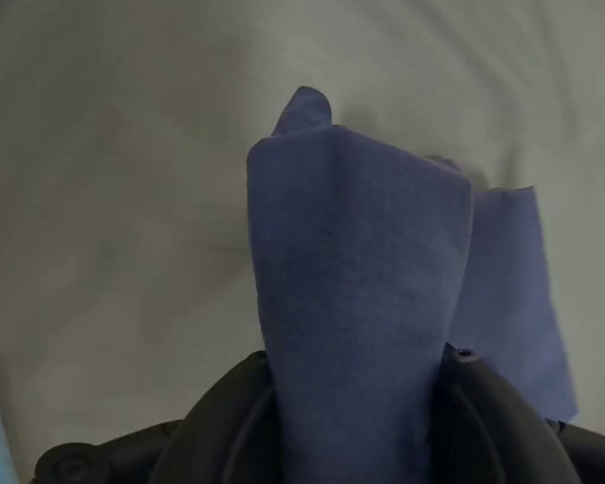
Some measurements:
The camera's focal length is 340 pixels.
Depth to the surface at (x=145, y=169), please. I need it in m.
Roughly 0.167 m.
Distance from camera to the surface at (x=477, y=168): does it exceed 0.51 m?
No
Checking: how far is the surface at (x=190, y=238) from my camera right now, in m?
Close to 0.167 m.
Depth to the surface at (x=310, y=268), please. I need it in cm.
Roughly 8.3 cm.
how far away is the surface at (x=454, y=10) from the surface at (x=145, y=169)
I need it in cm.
Roughly 31.2 cm.
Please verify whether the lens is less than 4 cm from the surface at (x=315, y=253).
No
